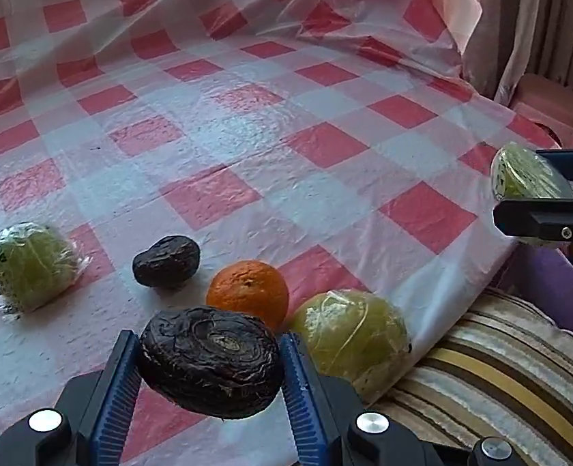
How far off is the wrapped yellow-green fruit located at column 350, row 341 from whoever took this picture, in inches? Estimated at 7.4 inches.
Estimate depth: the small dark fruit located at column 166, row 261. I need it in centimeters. It's roughly 21.4 centimeters from the lens.
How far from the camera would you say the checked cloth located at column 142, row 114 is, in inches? The checked cloth located at column 142, row 114 sits about 15.3 inches away.
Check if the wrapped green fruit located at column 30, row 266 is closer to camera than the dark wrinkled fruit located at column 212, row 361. No.
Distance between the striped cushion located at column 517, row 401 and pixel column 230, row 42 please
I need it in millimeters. My estimate is 549 millimeters.
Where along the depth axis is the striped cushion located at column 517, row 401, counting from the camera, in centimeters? 17.1 centimeters or so.
